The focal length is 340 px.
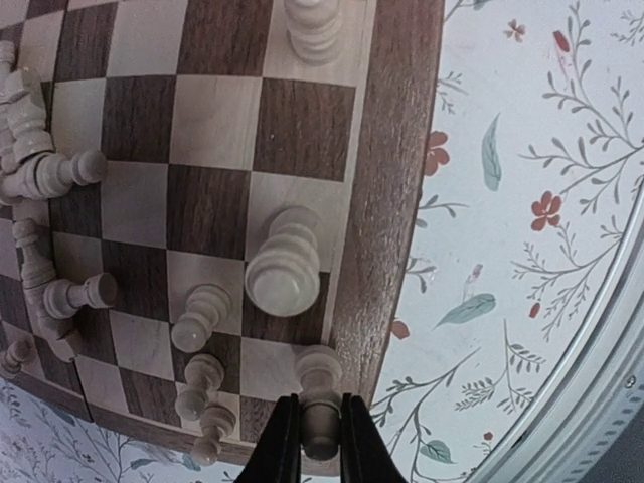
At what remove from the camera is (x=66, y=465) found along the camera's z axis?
20.4 centimetres

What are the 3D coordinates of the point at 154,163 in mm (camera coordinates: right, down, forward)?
(-57, -25, 107)

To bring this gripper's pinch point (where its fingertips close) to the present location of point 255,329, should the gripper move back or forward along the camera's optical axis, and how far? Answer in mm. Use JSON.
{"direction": "forward", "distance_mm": 29}

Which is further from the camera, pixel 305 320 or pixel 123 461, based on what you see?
pixel 123 461

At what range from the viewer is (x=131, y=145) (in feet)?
0.347

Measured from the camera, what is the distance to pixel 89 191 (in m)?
0.110

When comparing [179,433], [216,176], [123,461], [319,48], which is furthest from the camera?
[123,461]

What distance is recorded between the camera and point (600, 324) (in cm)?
14.5

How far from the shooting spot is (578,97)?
11.6cm

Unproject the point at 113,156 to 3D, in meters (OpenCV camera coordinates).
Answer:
(-0.075, -0.029, 0.107)

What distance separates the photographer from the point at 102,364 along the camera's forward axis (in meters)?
0.132

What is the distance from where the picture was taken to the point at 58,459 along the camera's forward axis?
202 mm

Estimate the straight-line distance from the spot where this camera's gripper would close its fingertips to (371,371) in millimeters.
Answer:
39

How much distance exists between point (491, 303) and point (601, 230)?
0.071 meters

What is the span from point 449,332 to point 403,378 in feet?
0.107

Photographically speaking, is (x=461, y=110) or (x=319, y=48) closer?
(x=319, y=48)

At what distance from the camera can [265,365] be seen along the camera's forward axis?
0.127 meters

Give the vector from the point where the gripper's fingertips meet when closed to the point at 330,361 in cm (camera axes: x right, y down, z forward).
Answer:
(0.3, -1.0, 1.6)

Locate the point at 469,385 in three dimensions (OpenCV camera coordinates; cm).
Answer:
(7.8, 7.8, 15.6)

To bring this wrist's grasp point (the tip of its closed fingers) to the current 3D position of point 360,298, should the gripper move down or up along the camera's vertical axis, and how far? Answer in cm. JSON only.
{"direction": "up", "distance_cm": 3.0}

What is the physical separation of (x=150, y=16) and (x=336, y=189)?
0.299 feet

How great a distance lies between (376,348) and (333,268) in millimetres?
37

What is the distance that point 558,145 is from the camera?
4.85 inches

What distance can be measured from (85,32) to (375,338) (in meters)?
0.163

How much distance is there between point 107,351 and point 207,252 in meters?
0.075

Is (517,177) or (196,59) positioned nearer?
(196,59)

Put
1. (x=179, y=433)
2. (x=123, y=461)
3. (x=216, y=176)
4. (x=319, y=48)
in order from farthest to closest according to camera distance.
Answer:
1. (x=123, y=461)
2. (x=179, y=433)
3. (x=216, y=176)
4. (x=319, y=48)
